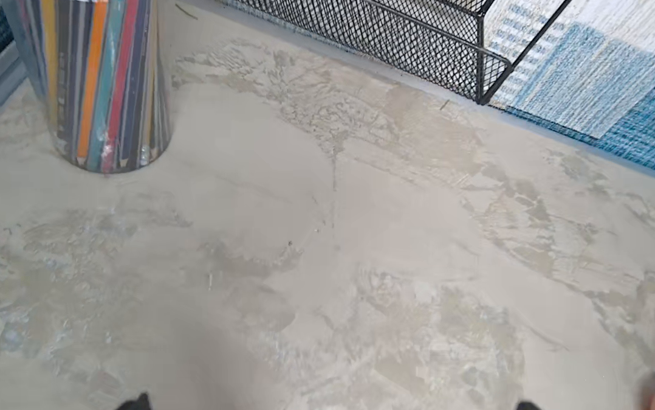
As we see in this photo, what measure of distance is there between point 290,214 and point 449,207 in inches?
5.92

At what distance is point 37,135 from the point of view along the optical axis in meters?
0.303

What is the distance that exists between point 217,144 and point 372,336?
19.0 centimetres

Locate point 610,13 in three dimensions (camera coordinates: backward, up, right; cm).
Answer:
(-40.9, 18.4, 29.1)

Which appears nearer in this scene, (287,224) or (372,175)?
(287,224)

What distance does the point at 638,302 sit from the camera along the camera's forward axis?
14.94 inches

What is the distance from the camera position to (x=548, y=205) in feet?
1.361

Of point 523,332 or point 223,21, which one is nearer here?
point 523,332

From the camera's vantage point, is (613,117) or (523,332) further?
(613,117)

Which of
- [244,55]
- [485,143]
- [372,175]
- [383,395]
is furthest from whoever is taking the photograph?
[485,143]

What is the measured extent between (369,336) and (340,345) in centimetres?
2.3

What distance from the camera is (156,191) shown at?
12.03 inches

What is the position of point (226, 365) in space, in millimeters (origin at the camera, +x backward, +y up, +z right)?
(-258, -93, -63)

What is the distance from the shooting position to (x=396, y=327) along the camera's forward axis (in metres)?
0.301

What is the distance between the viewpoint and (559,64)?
458 mm

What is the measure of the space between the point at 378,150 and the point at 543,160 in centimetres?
20.2

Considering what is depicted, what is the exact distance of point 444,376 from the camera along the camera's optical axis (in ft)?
0.955

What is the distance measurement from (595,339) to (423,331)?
0.525 feet

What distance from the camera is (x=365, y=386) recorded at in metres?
0.274

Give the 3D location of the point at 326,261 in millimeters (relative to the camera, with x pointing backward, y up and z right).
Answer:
(-313, -40, -1)

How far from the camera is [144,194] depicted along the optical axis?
0.301 meters

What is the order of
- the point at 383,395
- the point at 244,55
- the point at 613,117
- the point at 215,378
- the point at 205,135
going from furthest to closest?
the point at 613,117, the point at 244,55, the point at 205,135, the point at 383,395, the point at 215,378

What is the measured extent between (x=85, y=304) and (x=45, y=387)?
45 millimetres
